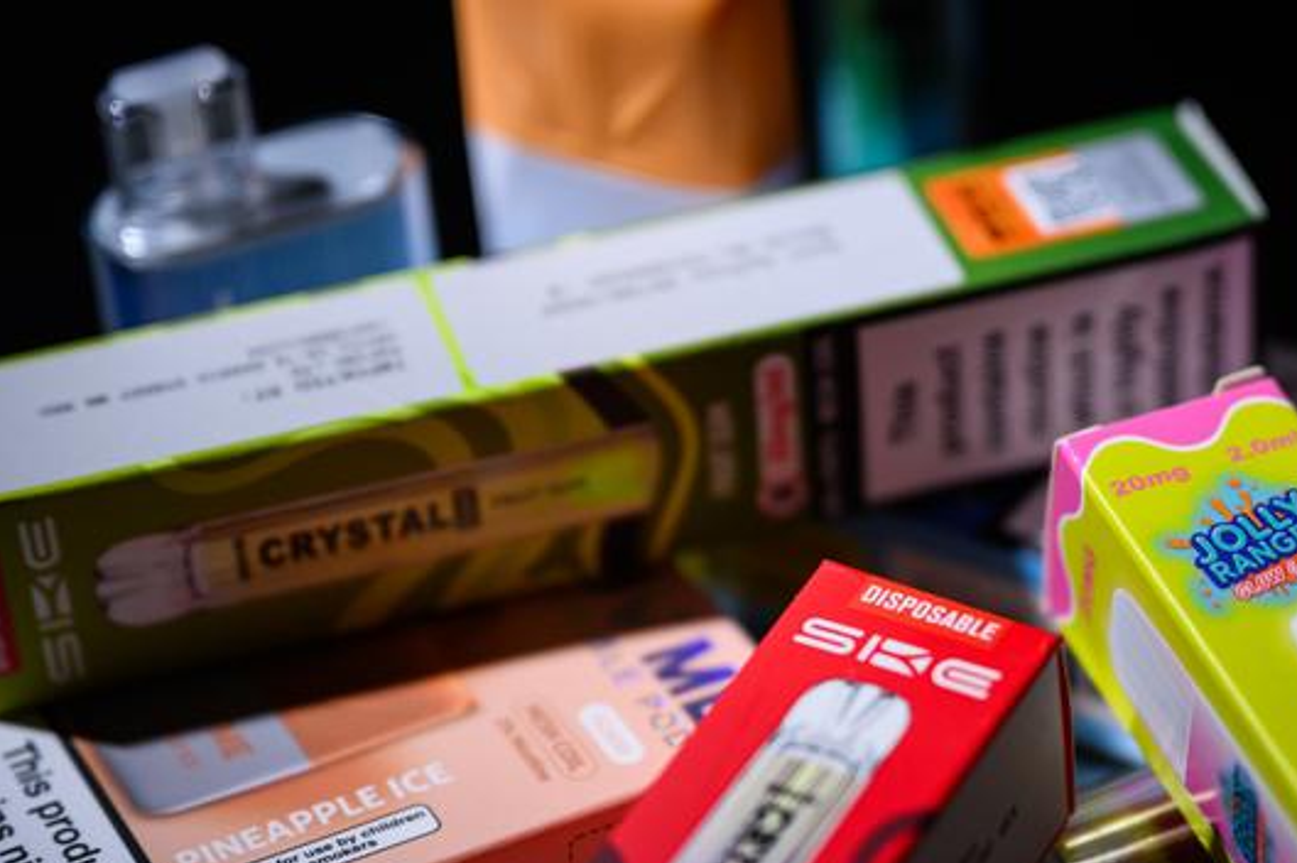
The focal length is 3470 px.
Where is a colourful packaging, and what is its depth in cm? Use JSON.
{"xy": [570, 400], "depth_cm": 33.2}
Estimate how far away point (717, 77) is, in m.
0.380
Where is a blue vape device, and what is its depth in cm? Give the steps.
Position in the image: (241, 197)
Edges: (106, 190), (430, 207)
Span in the image = √((430 − 106)² + (207 − 190)²) = 324 px
Real span ≈ 3.5 cm
Depth = focal length × real span ÷ span in the image = 3470 × 3.5 ÷ 324 = 37.5 cm
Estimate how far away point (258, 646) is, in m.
0.338
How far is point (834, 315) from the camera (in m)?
0.337
